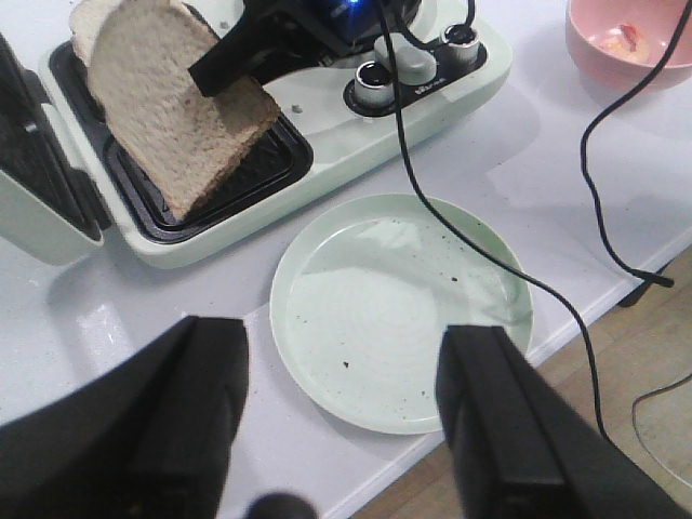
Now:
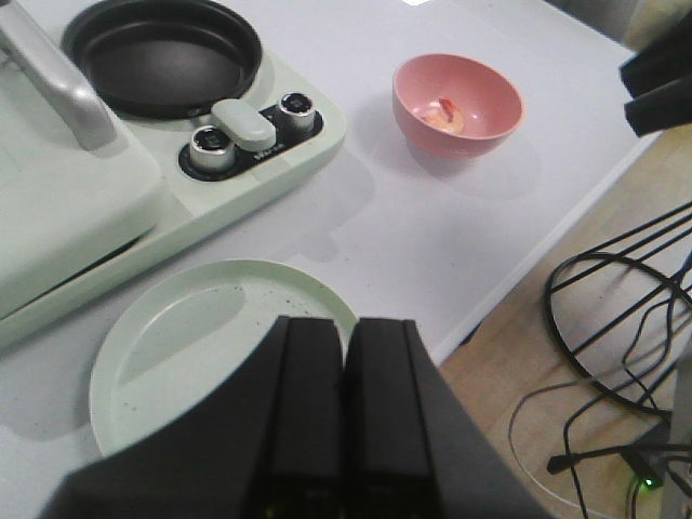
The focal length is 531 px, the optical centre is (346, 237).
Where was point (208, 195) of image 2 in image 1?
[370, 130]
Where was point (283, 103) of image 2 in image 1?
[446, 35]
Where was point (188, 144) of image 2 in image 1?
[353, 80]
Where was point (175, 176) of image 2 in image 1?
[340, 112]
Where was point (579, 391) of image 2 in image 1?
out of view
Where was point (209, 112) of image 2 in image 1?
[371, 49]
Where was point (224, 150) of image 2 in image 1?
[386, 86]
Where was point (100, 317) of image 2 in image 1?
[275, 240]
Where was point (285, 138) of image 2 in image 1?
[447, 72]
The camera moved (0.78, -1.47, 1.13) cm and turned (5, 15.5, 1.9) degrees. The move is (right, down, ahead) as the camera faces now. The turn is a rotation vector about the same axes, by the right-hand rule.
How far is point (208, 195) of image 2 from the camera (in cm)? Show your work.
Match in image 1: (370, 130)
Lens distortion: small
Corrected for the turn = (370, 130) rotated by (-5, -15.5, -1.9) degrees = (222, 177)
Disparity in y = 177 - 195 = -18 px
Pixels from centre = 177 - 237 = -60 px
Depth = (focal length * move down - pixels from centre * move ahead) / disparity = (531 * (-1.47) - (-60) * 1.13) / (-18) = (-780.57 - (-67.8)) / (-18) = -712.77 / (-18) = 39.6 cm
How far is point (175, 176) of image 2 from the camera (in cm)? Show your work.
Match in image 1: (340, 112)
Lens distortion: small
Corrected for the turn = (340, 112) rotated by (-5, -15.5, -1.9) degrees = (190, 159)
Disparity in y = 159 - 176 = -17 px
Pixels from centre = 159 - 237 = -78 px
Depth = (focal length * move down - pixels from centre * move ahead) / disparity = (531 * (-1.47) - (-78) * 1.13) / (-17) = (-780.57 - (-88.14)) / (-17) = -692.43 / (-17) = 40.7 cm
